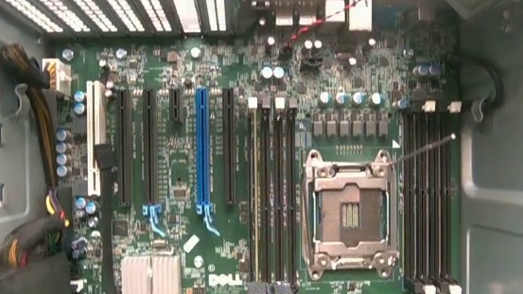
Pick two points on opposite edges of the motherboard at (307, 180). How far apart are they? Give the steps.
Actual span ≈ 31.8 cm
Edges: (61, 182), (458, 179)
Apparent span = √((458 − 61)² + (182 − 179)²) = 397 px
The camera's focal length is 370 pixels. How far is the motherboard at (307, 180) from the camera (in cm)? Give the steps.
Depth = focal length × actual span / apparent span = 370 × 31.8 / 397 = 29.6 cm
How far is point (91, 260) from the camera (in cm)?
29.3
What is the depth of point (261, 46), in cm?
29.6
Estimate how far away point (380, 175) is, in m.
0.29
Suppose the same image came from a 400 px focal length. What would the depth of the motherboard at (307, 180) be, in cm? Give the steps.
Depth = focal length × actual span / apparent span = 400 × 31.8 / 397 = 32.0 cm
